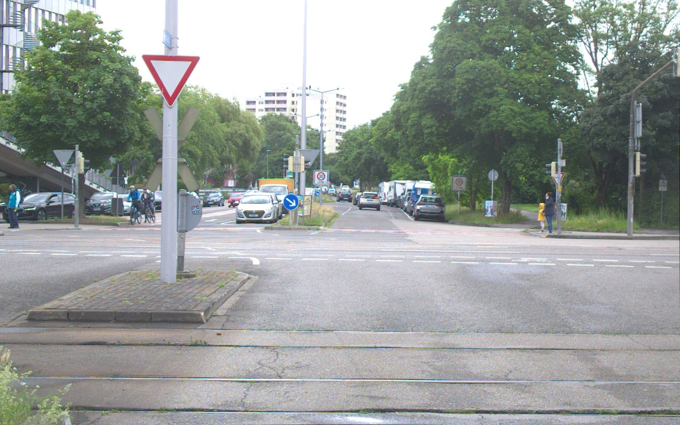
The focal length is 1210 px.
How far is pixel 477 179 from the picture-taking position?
251 feet

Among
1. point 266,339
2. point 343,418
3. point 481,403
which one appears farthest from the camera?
point 266,339

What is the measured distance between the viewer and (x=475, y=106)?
2583 inches

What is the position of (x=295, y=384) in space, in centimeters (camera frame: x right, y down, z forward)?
(-34, 138, 958)

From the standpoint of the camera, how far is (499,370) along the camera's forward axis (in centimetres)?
1048

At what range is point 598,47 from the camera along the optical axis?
6905 cm

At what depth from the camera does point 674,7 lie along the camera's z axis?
65932 mm

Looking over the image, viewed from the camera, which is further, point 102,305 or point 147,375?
point 102,305

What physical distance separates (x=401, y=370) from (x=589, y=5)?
209ft

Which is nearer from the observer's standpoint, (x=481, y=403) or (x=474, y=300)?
(x=481, y=403)

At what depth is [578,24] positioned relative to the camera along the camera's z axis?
2606 inches

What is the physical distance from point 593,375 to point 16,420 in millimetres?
5233

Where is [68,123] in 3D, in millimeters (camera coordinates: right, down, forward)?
(-11238, -3495, 50601)

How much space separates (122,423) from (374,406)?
1865mm

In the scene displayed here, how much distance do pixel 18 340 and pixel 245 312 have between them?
10.7 ft

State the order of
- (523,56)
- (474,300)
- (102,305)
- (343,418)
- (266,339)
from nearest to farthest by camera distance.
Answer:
(343,418) → (266,339) → (102,305) → (474,300) → (523,56)

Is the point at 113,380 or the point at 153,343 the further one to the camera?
the point at 153,343

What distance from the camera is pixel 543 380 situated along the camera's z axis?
10.1 m

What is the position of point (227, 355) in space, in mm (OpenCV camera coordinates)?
(-1010, 1343, 11177)

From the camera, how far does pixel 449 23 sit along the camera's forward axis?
7125cm

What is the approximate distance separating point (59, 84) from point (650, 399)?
146ft

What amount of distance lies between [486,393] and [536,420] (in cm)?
116

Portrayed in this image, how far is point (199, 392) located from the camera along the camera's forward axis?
920 centimetres
